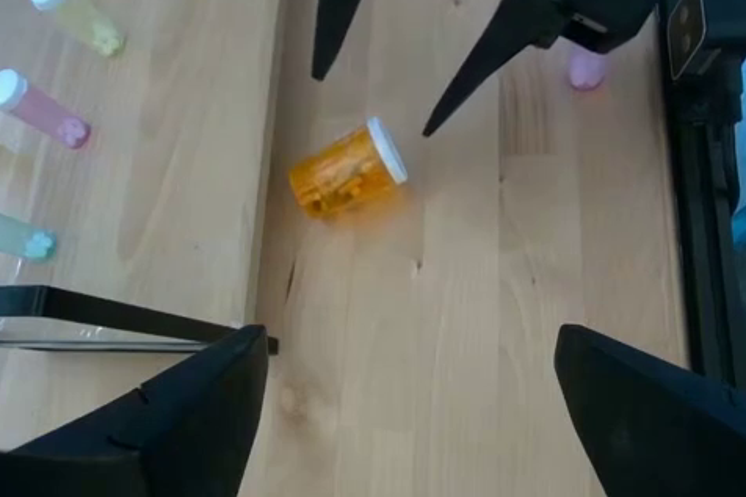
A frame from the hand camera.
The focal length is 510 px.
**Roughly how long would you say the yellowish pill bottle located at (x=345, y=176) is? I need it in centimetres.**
6.9 centimetres

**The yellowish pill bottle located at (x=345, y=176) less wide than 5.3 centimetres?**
yes

